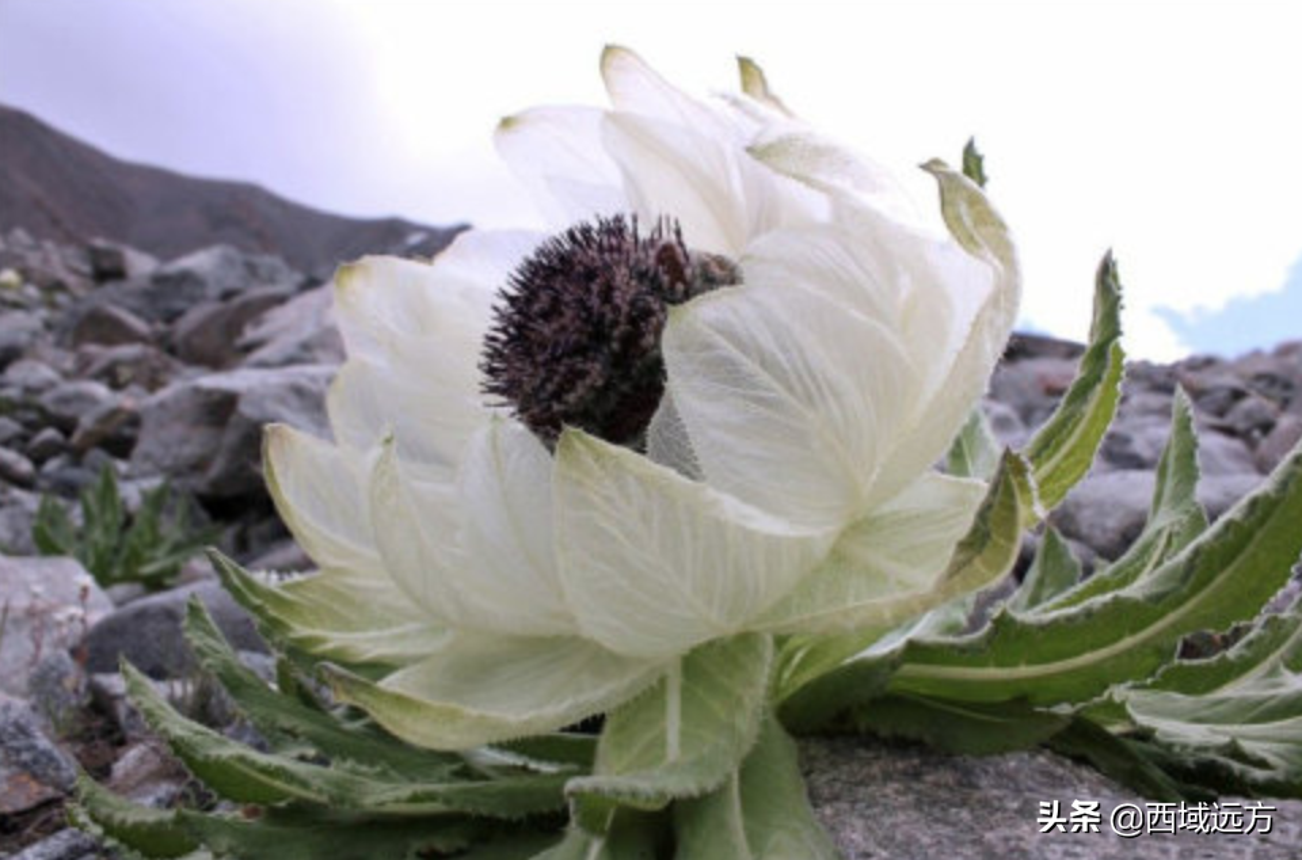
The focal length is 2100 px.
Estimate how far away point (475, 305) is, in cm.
45.0
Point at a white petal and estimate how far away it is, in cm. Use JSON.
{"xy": [966, 326], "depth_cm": 37.4}
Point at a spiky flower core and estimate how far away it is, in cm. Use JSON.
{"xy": [594, 327], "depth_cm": 40.0}
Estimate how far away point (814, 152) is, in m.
0.368
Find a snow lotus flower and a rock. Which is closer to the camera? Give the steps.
Snow lotus flower: pixel (640, 418), depth ≈ 39.5 cm
Rock: pixel (1129, 505), depth ≈ 79.9 cm
Depths: 39.5 < 79.9
Answer: snow lotus flower
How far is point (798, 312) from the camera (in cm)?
36.2
